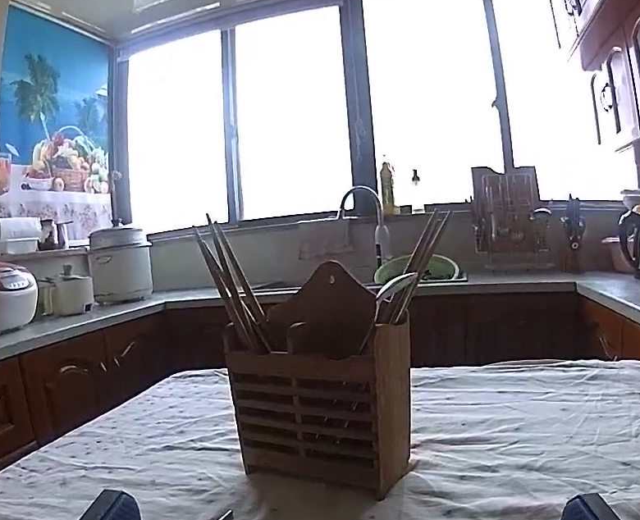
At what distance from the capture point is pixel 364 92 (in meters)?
2.34

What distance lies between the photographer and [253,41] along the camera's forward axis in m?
2.50

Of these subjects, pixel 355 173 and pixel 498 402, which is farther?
pixel 355 173

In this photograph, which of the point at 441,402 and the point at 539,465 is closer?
the point at 539,465

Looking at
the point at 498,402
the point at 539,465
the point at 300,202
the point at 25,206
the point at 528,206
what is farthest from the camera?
the point at 300,202

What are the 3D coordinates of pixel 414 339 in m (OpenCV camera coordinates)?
(0.298, 0.249, 1.558)

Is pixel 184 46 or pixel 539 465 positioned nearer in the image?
pixel 539 465

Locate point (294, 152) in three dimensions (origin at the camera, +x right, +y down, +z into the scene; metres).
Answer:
(-0.125, -0.530, 2.460)

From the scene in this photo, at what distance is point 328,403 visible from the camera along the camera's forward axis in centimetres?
38.3

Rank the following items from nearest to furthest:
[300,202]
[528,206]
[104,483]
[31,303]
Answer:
[104,483]
[31,303]
[528,206]
[300,202]

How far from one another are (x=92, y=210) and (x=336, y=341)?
235.4 cm

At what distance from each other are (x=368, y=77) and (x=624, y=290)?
1.64 m

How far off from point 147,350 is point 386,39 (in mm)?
1790

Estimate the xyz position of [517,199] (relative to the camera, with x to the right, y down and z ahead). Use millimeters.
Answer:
(736, -246, 1805)

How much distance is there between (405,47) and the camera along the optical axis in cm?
229.4

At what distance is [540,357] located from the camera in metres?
1.44

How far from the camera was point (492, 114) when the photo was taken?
218.8 cm

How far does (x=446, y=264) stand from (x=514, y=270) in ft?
0.88

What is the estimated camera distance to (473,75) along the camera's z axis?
2.21 metres

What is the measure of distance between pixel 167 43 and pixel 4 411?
2.22m

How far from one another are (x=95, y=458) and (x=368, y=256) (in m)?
1.72

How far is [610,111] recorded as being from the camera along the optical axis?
1.64m

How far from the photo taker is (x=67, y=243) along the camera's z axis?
210.0cm
